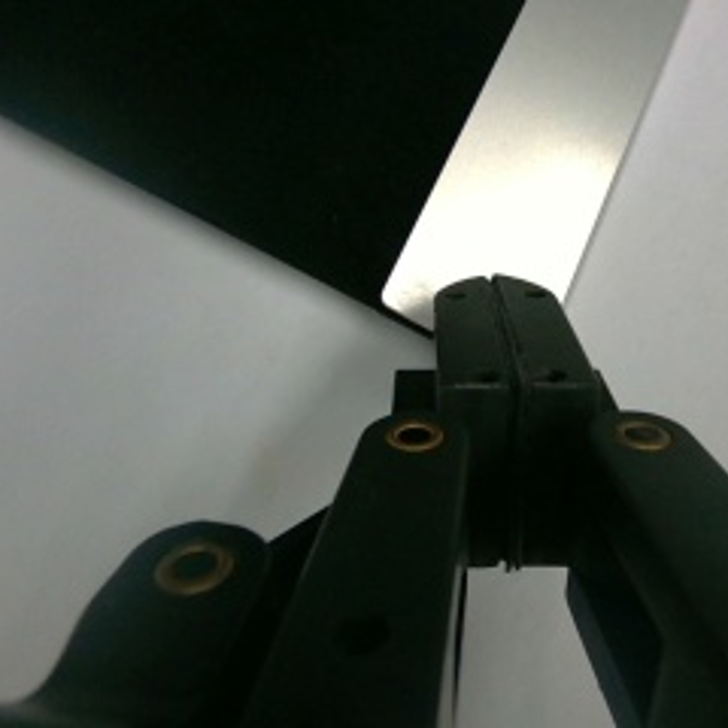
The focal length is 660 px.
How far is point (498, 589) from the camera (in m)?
0.107
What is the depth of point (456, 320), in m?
0.086
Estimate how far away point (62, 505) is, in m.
0.092
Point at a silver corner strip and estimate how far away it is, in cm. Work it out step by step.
Location: (532, 153)
Endpoints: (467, 121), (607, 188)
Span in the image = √((607 − 467)² + (188 − 121)²) = 155 px
True span ≈ 2.9 cm
Depth = focal length × true span ÷ span in the image = 660 × 2.9 ÷ 155 = 12.3 cm
